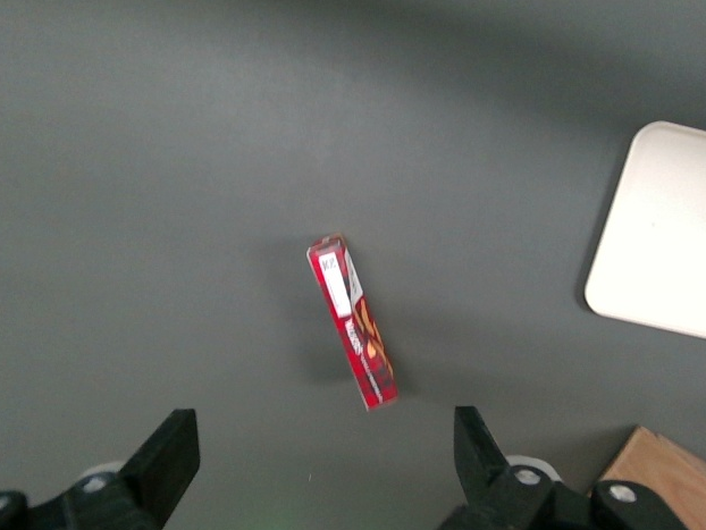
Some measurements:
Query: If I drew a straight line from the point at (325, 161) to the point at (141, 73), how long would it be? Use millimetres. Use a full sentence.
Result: The distance from the point at (325, 161) to the point at (141, 73) is 264mm.
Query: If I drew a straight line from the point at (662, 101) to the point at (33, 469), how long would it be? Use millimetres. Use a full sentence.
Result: The distance from the point at (662, 101) to the point at (33, 469) is 1048mm.
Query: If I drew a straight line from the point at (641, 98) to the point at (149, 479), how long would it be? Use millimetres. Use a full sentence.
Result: The distance from the point at (641, 98) to the point at (149, 479) is 685mm.
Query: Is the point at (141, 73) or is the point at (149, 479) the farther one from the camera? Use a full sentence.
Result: Between the point at (149, 479) and the point at (141, 73), the one that lies farther from the camera is the point at (141, 73).
